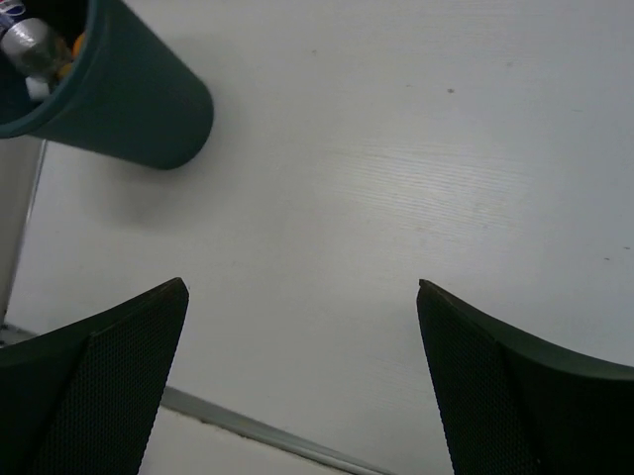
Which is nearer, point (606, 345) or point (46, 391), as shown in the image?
point (46, 391)

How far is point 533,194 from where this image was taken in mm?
444

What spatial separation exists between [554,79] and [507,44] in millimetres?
72

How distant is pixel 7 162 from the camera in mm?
735

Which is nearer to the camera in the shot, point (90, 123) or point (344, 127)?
point (90, 123)

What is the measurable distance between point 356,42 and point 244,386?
0.506m

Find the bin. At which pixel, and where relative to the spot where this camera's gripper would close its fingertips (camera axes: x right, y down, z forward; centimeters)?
(129, 100), offset (-21.1, -18.2, 29.6)

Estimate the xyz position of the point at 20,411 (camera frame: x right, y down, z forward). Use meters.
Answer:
(-0.052, 0.029, 0.067)

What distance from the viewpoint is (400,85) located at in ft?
1.676

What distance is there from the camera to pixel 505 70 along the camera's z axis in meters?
0.469

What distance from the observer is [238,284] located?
0.559 meters

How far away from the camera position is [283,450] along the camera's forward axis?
0.509m

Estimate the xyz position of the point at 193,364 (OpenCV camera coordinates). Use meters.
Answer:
(-0.182, 0.179, 0.570)

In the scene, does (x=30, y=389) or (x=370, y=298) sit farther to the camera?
(x=370, y=298)

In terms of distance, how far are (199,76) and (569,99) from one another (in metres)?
0.523

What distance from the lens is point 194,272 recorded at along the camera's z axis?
1.924ft

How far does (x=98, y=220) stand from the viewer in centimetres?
66.3

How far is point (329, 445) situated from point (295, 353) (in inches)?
4.81
